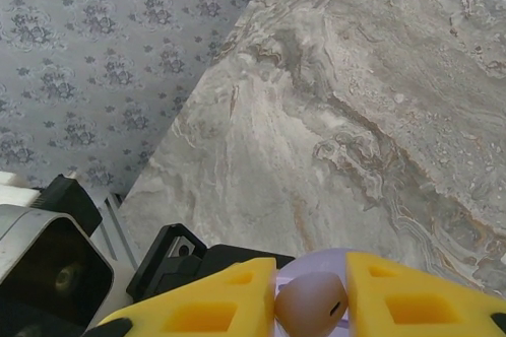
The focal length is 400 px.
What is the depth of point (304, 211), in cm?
41.6
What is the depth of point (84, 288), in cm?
12.7
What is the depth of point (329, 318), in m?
0.09
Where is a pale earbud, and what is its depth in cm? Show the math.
Pixel: (312, 302)
Opposite edges: (285, 329), (340, 280)
Apparent span = sqrt((340 - 285)^2 + (329 - 280)^2) = 74 px
Actual span ≈ 1.6 cm
Distance from the camera = focal length * actual span / apparent span = 400 * 1.6 / 74 = 8.6 cm
